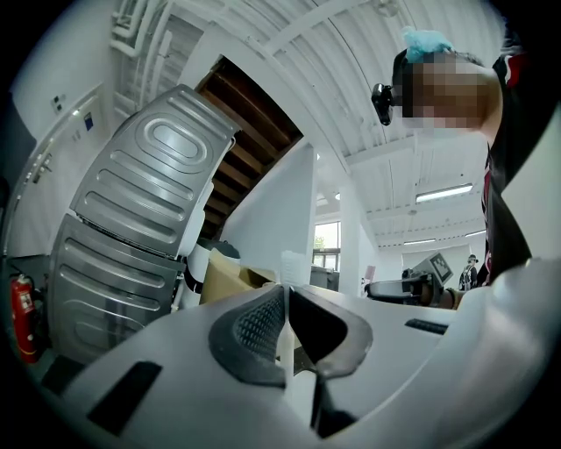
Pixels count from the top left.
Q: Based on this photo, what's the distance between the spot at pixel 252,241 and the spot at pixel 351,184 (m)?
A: The distance from the spot at pixel 252,241 to the spot at pixel 351,184 is 1.71 m.
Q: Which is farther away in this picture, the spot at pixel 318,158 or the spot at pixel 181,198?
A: Between the spot at pixel 318,158 and the spot at pixel 181,198, the more distant from the lens is the spot at pixel 318,158.
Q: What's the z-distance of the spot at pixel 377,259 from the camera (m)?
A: From where the picture was taken, the spot at pixel 377,259 is about 5.15 m away.
